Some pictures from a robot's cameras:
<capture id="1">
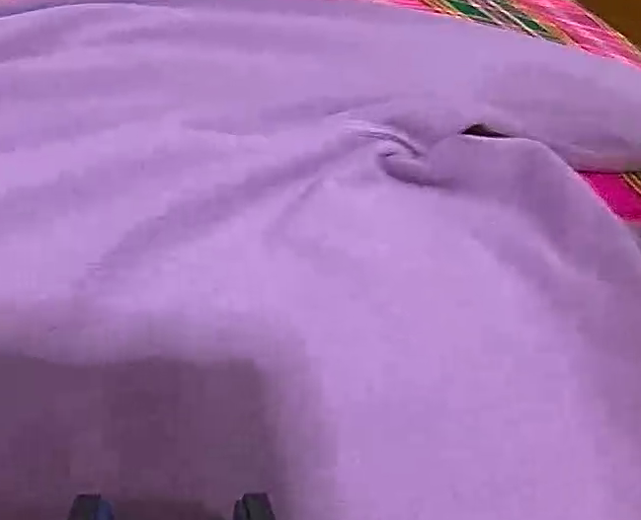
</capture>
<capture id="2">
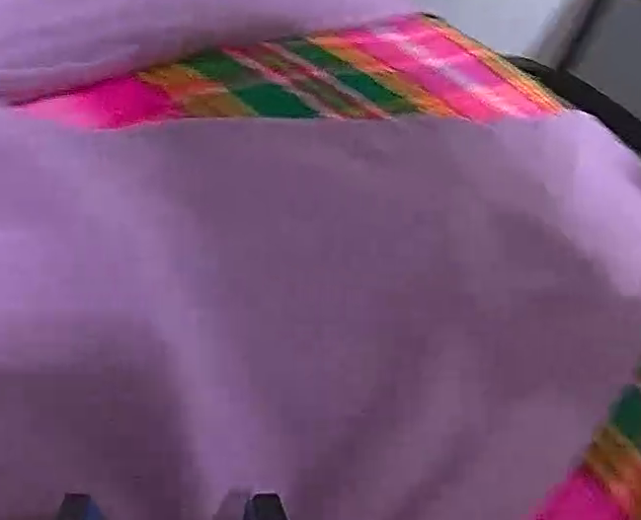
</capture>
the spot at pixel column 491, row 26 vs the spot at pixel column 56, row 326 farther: The spot at pixel column 491, row 26
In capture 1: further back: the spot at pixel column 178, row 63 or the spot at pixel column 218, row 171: The spot at pixel column 178, row 63
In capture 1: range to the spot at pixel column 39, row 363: 13.7 centimeters
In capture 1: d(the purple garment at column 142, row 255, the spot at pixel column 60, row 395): 5.2 centimeters
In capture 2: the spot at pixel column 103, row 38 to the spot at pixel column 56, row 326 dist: 18.5 centimeters
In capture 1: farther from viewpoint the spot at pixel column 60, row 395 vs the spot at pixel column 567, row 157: The spot at pixel column 567, row 157
